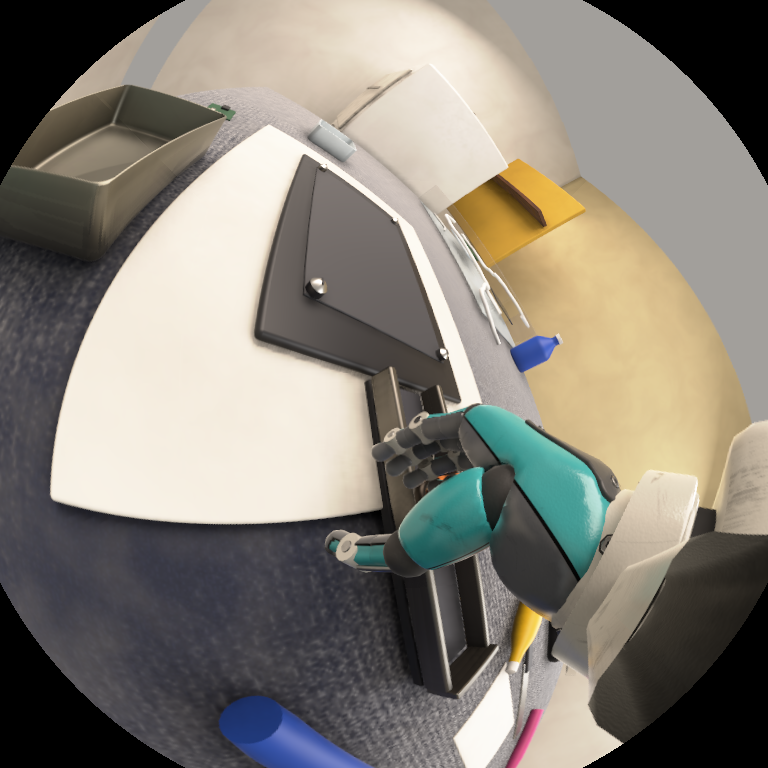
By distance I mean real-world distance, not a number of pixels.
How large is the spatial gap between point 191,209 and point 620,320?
2.366m

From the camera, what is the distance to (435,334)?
34.5cm

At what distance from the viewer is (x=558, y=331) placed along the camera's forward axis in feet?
5.775

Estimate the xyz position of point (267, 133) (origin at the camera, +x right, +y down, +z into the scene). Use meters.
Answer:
(-0.209, -0.449, 0.277)

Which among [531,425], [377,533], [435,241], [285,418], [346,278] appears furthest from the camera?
[435,241]

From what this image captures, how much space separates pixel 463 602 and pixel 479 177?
175.0cm

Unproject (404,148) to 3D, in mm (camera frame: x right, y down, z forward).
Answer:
(104, -1200, 942)

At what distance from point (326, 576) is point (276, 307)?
0.173 metres

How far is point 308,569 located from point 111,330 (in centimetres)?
16.7

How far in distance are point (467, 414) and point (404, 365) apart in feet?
0.551

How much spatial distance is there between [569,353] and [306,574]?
2.185 m

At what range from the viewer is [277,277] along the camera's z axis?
16.9 centimetres

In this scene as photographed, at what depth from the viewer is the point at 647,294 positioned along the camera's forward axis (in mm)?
1205

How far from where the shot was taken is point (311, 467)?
0.465ft

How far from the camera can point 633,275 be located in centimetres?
129.4

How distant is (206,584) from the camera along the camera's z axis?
0.076m

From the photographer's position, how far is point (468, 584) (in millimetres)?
165

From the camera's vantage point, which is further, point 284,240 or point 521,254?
point 521,254

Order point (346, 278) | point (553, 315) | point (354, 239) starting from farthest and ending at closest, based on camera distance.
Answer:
point (553, 315) > point (354, 239) > point (346, 278)

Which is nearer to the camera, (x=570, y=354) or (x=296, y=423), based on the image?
(x=296, y=423)

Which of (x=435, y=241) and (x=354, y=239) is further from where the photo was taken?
(x=435, y=241)

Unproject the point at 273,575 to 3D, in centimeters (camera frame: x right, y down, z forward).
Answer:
(-5.8, 10.1, 10.3)

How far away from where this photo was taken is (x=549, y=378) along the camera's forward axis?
1.761 meters
